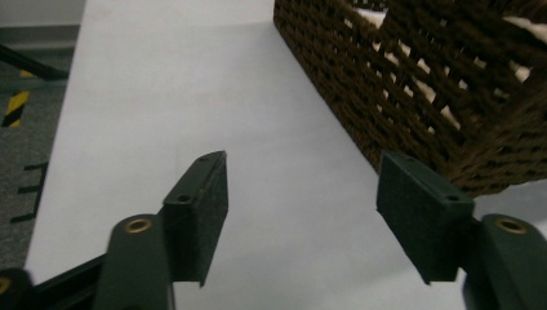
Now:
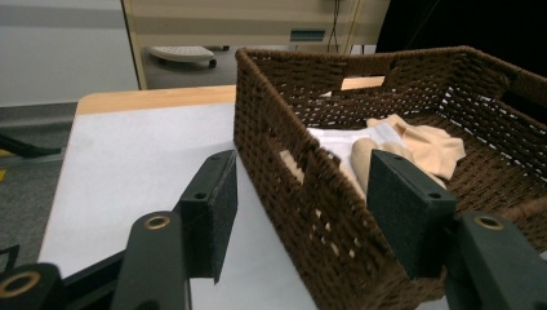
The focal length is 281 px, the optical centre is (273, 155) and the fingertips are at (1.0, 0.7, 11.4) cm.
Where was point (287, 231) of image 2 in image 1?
[348, 100]
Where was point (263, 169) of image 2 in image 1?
[318, 32]
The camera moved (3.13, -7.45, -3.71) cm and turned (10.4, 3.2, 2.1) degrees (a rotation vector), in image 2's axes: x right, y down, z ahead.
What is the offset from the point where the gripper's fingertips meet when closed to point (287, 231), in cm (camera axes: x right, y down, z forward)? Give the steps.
In image 1: (348, 100)
Lens distortion: small
With the camera's turn undone = (348, 100) rotated by (-10.4, -3.2, -2.1) degrees = (329, 150)
Disparity in y = 150 - 231 = -81 px
Pixels from centre = 150 - 155 = -5 px
Depth = (focal length * move down - pixels from centre * move ahead) / disparity = (281 * (-7.45) - (-5) * (-3.71)) / (-81) = (-2093.45 - 18.55) / (-81) = -2112 / (-81) = 26.1 cm
Right of the camera = (x - centre x) * depth / focal length = (287 - 273) * 26.1 / 281 = 1.3 cm
Down from the camera = (y - centre y) * depth / focal length = (231 - 155) * 26.1 / 281 = 7.1 cm
Offset = (right, down, depth) - fingertips = (1.3, 7.1, 26.1) - (1.0, 0.7, 11.4) = (0.3, 6.4, 14.7) cm
Would closing now pinch that exact spot? no
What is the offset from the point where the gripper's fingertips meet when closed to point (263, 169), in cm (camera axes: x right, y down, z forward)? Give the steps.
In image 1: (318, 32)
Lens distortion: small
With the camera's turn undone = (318, 32) rotated by (-10.4, -3.2, -2.1) degrees = (296, 88)
Disparity in y = 88 - 169 = -81 px
Pixels from centre = 88 - 155 = -67 px
Depth = (focal length * move down - pixels from centre * move ahead) / disparity = (281 * (-7.45) - (-67) * (-3.71)) / (-81) = (-2093.45 - 248.57) / (-81) = -2342.02 / (-81) = 28.9 cm
Right of the camera = (x - centre x) * depth / focal length = (263 - 273) * 28.9 / 281 = -1.0 cm
Down from the camera = (y - centre y) * depth / focal length = (169 - 155) * 28.9 / 281 = 1.4 cm
Offset = (right, down, depth) - fingertips = (-1.0, 1.4, 28.9) - (1.0, 0.7, 11.4) = (-2.0, 0.7, 17.5) cm
Would closing now pinch that exact spot? no
